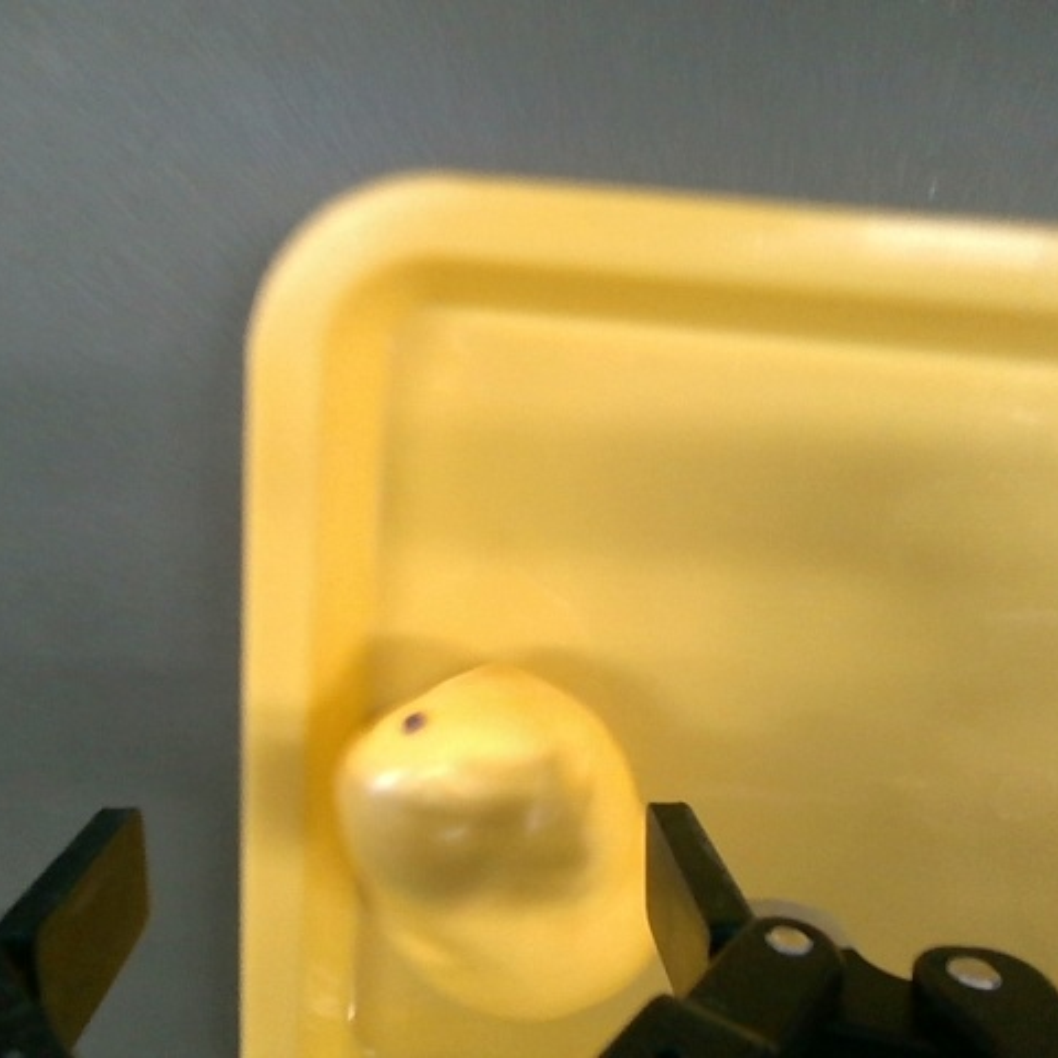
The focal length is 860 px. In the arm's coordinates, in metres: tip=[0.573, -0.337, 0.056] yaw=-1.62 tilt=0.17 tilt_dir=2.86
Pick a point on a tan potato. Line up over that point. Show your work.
Tan potato: pixel (494, 849)
Going straight down, the gripper lands at: (407, 808)
Offset right in the image ≈ 0.019 m
Offset up in the image ≈ -0.007 m
Image right, in the arm's axes = (cos(yaw), sin(yaw)) = (cos(-1.62), sin(-1.62)) = (-0.049, -0.999)
Image up, in the arm's axes = (-sin(yaw), cos(yaw)) = (0.999, -0.049)
Move = offset right * image right + offset up * image up = 0.019 * (-0.049, -0.999) + (-0.007) * (0.999, -0.049) = (-0.008, -0.019) m
Target = tip + move = (0.573, -0.337) + (-0.008, -0.019) = (0.565, -0.356) m
Distance to move = sqrt((-0.008)^2 + (-0.019)^2) = 0.021 m
Lined up already (within 0.02 m)? 0.021 >= 0.02, so no
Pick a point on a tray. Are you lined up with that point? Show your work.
Tray: pixel (799, 554)
Going straight down, the gripper lands at: (407, 808)
Offset right in the image ≈ 0.092 m
Offset up in the image ≈ 0.046 m
Image right, in the arm's axes = (cos(yaw), sin(yaw)) = (cos(-1.62), sin(-1.62)) = (-0.049, -0.999)
Image up, in the arm's axes = (-sin(yaw), cos(yaw)) = (0.999, -0.049)
Move = offset right * image right + offset up * image up = 0.092 * (-0.049, -0.999) + 0.046 * (0.999, -0.049) = (0.041, -0.094) m
Target = tip + move = (0.573, -0.337) + (0.041, -0.094) = (0.614, -0.431) m
Distance to move = sqrt(0.041^2 + (-0.094)^2) = 0.103 m
Lined up (within 0.02 m)? 0.103 >= 0.02, so no
